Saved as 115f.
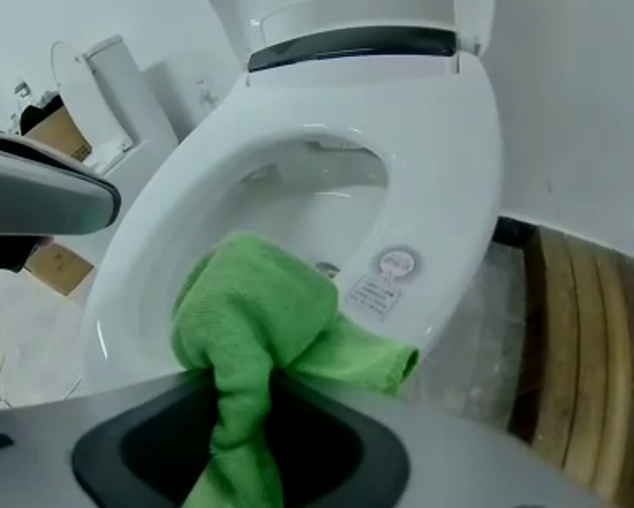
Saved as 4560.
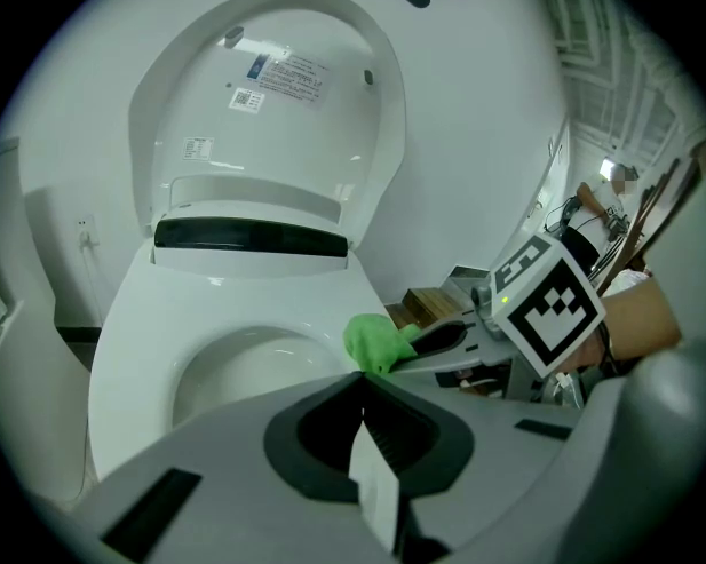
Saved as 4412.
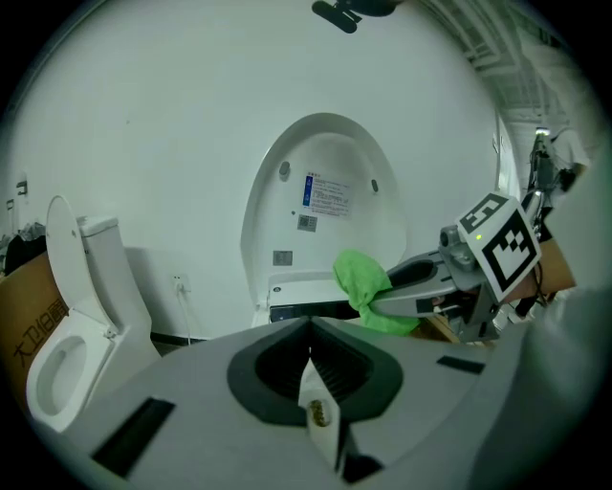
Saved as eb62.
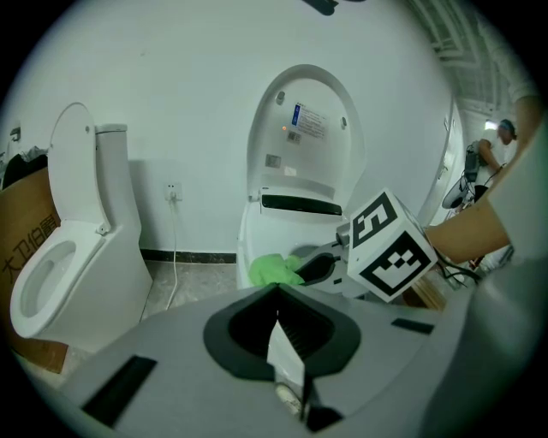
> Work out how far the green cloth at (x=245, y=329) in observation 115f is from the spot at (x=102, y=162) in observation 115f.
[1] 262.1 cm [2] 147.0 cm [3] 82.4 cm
3
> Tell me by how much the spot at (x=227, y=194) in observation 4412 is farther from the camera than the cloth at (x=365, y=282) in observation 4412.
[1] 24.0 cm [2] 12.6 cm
1
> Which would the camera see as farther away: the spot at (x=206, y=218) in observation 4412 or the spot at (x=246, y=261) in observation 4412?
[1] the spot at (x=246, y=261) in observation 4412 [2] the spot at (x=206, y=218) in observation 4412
2
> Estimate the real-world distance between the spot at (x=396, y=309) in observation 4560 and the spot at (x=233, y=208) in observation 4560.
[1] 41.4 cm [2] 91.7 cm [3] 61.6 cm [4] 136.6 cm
2
